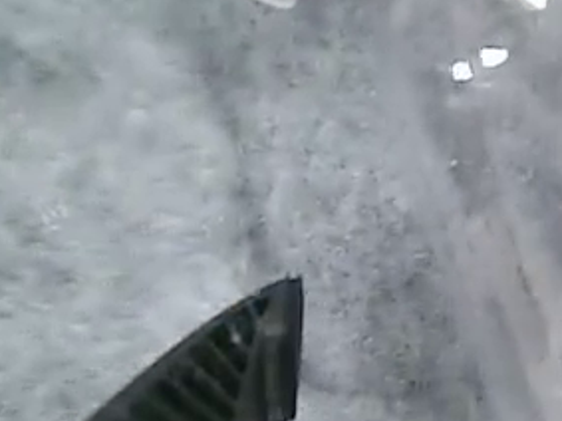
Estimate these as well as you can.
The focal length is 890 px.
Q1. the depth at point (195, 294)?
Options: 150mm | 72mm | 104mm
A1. 150mm

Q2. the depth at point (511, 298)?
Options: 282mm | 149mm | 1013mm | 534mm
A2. 149mm

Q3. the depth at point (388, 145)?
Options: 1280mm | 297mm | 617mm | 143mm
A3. 143mm

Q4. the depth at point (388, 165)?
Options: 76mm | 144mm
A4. 144mm

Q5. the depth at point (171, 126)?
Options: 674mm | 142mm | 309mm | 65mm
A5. 142mm

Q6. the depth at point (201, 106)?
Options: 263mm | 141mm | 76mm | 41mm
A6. 141mm

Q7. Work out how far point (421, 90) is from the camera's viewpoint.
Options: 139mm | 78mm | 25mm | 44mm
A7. 139mm

